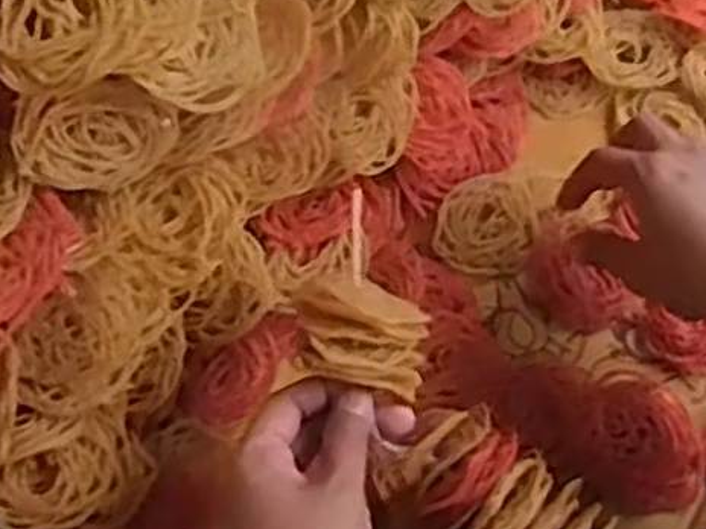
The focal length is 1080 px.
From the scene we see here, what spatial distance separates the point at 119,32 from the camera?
16.22 inches

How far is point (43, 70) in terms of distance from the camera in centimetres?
41.3

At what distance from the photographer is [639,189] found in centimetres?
50.3

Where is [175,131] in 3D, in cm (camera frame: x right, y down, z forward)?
(-7.0, -5.5, 45.5)

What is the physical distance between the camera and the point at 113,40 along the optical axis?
41.2 cm

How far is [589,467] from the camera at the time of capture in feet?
1.795

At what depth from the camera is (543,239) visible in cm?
60.2

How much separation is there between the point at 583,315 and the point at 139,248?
9.79 inches

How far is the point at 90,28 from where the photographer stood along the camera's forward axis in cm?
41.4

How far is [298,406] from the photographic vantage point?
0.480 meters

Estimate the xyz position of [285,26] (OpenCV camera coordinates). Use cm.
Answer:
(-2.6, -9.9, 45.1)

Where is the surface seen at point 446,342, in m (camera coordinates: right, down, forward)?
(0.052, 0.041, 0.569)

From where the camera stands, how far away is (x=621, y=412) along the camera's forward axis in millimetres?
547
